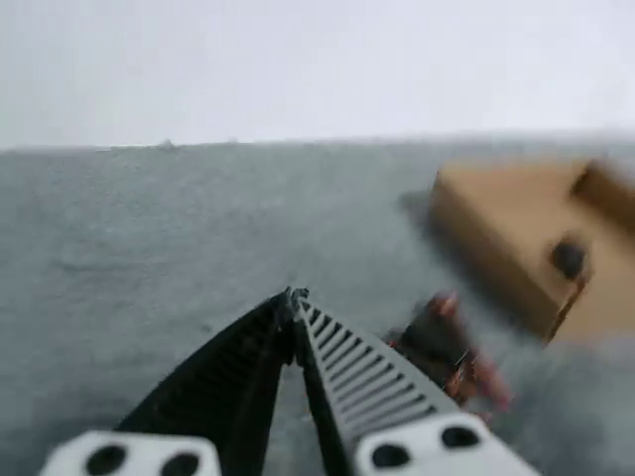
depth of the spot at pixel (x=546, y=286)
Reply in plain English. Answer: The spot at pixel (x=546, y=286) sits 25 cm from the camera.
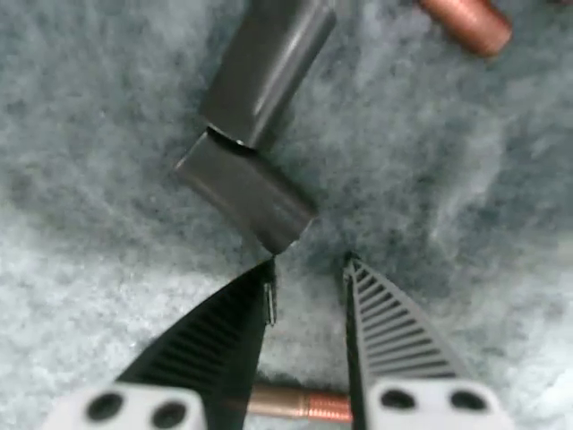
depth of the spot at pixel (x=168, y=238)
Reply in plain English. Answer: The spot at pixel (x=168, y=238) sits 11 cm from the camera.
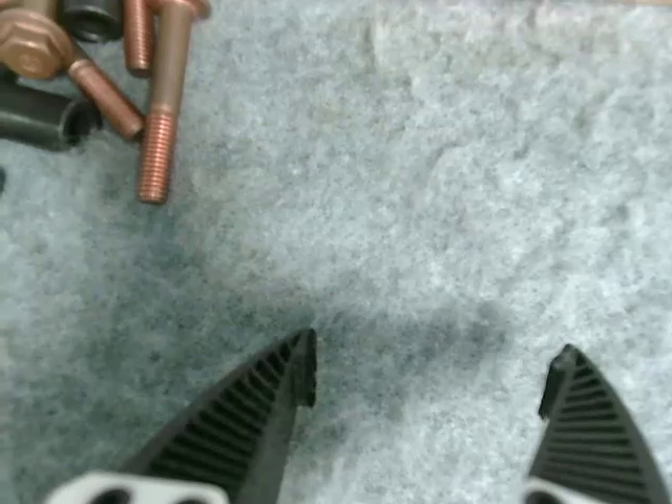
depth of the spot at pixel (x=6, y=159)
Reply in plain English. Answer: The spot at pixel (x=6, y=159) sits 15 cm from the camera.
